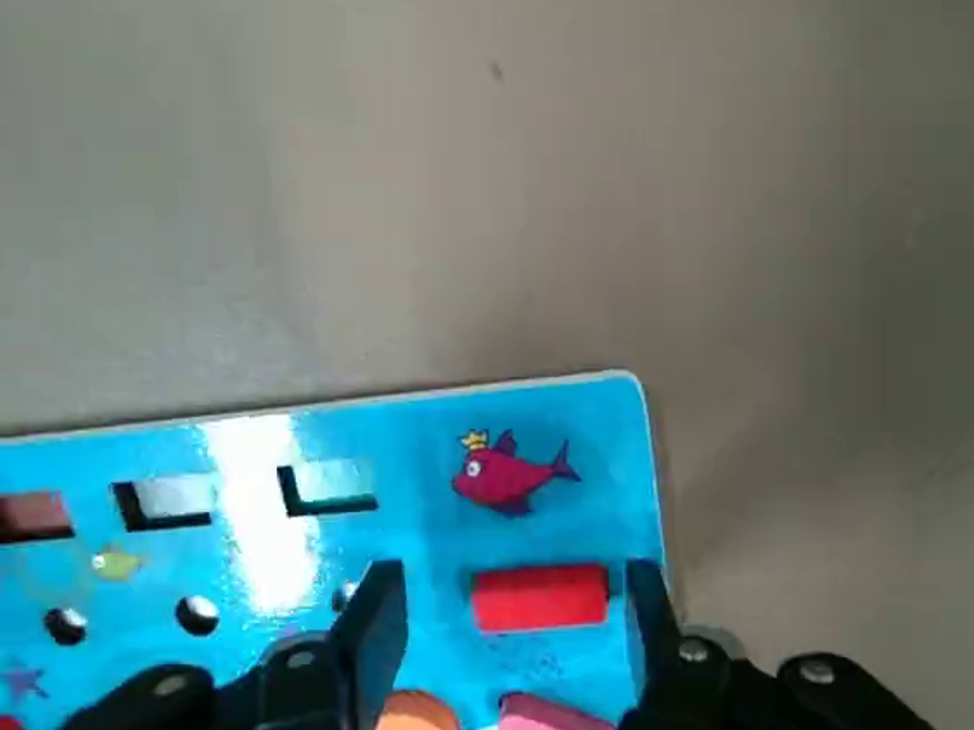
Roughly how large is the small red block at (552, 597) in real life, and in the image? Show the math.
Real size ≈ 3.3 cm
Opposite edges: (473, 603), (607, 594)
Size in the image = √((607 − 473)² + (603 − 594)²) = 134 px
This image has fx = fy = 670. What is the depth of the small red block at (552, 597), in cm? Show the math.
Distance = focal length × real size ÷ size in the image = 670 × 3.3 ÷ 134 = 16.5 cm
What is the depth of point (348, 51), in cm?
14.3
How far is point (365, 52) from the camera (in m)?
0.143
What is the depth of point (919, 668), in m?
0.167
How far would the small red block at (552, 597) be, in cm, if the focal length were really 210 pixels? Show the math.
Distance = focal length × real size ÷ size in the image = 210 × 3.3 ÷ 134 = 5.2 cm
